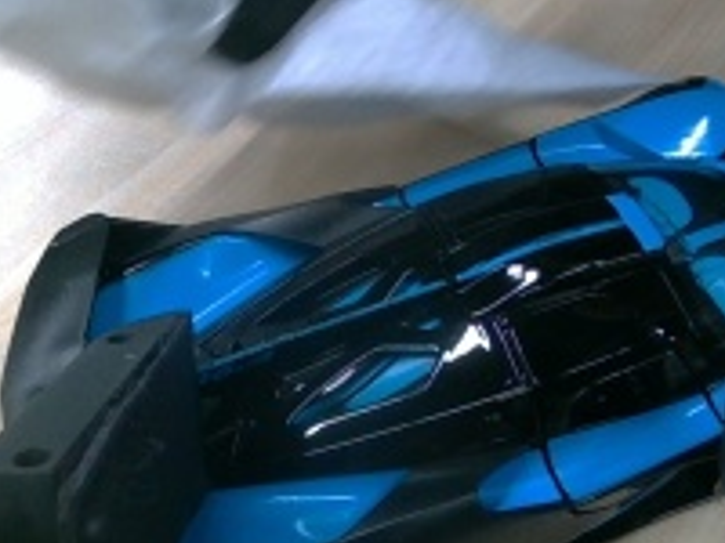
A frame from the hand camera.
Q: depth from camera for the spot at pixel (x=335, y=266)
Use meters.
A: Approximately 0.096m
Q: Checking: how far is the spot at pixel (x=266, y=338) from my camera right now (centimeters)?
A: Approximately 9.1cm
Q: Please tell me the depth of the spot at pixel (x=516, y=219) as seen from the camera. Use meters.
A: Approximately 0.097m
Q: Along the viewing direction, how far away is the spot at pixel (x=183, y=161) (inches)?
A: Approximately 6.8in
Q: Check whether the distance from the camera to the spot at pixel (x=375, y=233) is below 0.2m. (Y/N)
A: Y
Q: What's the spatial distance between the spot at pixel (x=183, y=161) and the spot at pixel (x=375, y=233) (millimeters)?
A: Approximately 85mm
